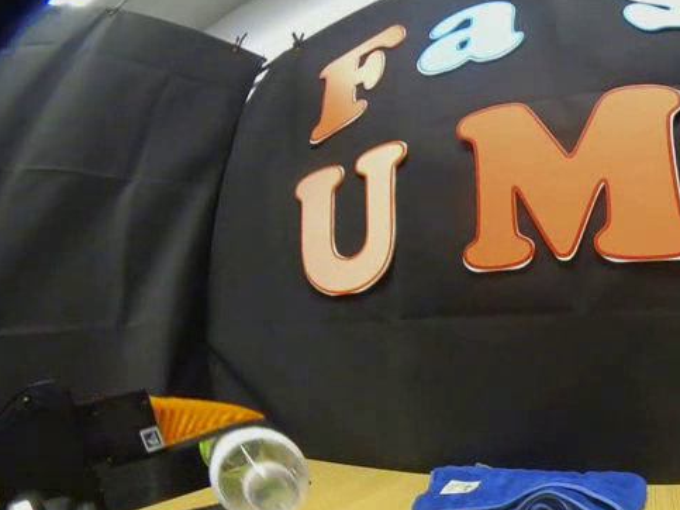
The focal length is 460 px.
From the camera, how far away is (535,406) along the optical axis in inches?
22.24

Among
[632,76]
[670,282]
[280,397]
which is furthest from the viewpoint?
[280,397]

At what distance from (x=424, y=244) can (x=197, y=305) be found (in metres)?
0.723

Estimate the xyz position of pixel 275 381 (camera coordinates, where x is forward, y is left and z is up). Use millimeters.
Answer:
(979, 159, -303)

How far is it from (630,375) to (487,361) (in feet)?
0.718

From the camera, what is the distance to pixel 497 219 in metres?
0.650

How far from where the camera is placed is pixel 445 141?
0.764m

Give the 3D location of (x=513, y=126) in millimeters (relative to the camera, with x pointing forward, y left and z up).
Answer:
(665, -251, 246)

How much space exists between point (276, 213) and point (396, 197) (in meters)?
0.370

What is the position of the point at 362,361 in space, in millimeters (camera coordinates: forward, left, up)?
(807, -39, -218)

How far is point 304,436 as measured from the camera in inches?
35.52

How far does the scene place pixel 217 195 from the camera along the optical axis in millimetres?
1325

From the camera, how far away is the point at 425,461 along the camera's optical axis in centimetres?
69.3

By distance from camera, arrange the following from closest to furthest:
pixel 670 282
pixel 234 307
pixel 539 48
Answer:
pixel 670 282, pixel 539 48, pixel 234 307

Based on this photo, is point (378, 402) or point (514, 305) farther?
point (378, 402)

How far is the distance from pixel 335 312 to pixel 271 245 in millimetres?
293

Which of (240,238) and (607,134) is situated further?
(240,238)

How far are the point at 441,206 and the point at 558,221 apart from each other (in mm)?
211

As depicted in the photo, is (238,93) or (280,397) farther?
(238,93)

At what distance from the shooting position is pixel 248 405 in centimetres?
104.1

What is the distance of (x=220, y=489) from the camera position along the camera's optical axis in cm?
24.6

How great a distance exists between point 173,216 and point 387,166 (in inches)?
26.83

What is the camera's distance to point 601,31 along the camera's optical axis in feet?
1.965
